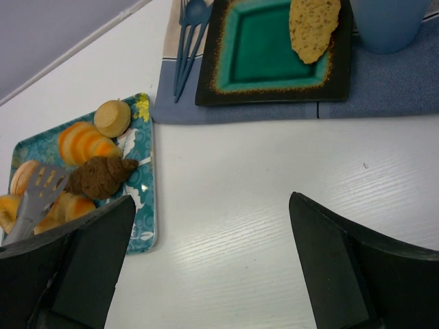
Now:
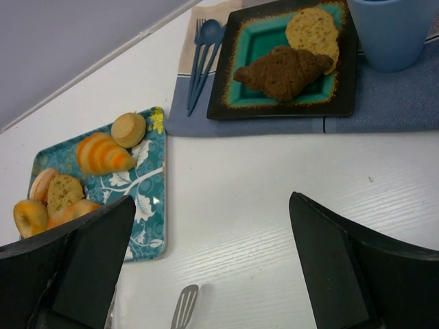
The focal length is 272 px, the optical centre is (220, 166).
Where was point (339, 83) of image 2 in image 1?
[333, 66]
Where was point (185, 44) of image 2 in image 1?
[169, 25]
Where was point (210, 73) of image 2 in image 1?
[197, 56]
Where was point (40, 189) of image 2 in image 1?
[21, 183]
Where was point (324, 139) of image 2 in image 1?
[317, 125]
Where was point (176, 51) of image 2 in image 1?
[160, 33]
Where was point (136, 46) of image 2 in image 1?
[117, 28]
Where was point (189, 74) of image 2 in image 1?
[175, 57]
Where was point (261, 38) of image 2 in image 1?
[250, 17]
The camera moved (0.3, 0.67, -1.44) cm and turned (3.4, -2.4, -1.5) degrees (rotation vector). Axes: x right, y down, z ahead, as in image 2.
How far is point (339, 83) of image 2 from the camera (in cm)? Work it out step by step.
Match in image 1: (333, 66)
Lens distortion: small
Corrected for the turn = (333, 66) rotated by (-3.4, 2.4, 1.5) degrees = (347, 85)
Parallax in x = 347 − 339 = 8 px, too small to triangulate
Depth by eye ≈ 34.2 cm
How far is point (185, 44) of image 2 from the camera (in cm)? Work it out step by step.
Match in image 1: (169, 25)
Lens distortion: small
Corrected for the turn = (169, 25) rotated by (-3.4, 2.4, 1.5) degrees = (185, 45)
Parallax in y = 45 − 44 = 1 px, too small to triangulate
Depth by eye ≈ 50.9 cm
